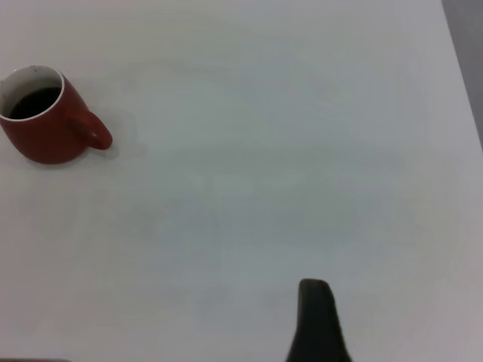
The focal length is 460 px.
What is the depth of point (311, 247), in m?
0.508
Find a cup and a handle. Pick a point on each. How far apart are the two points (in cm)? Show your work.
Cup: at (56, 135), depth: about 52.5 cm
Handle: at (86, 124), depth: about 52.2 cm
Offset in the image plane: about 3.7 cm
Depth offset = 52.5 - 52.2 = 0.3 cm
Straight-line distance = sqrt(offset in the image plane^2 + depth offset^2) = sqrt(3.7^2 + 0.3^2) = 3.7 cm
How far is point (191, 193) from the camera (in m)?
0.544
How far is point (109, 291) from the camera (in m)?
0.489
